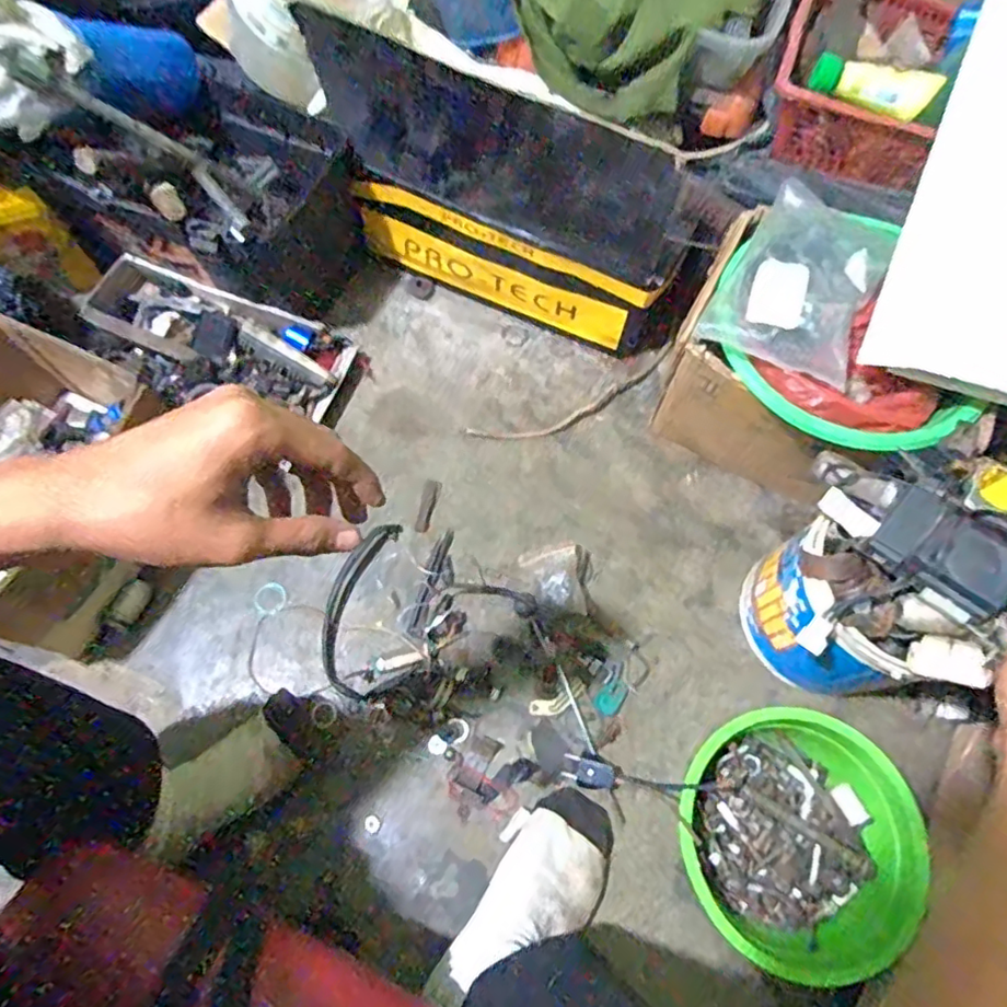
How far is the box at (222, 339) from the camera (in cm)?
86.0
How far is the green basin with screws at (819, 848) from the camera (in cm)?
63.9
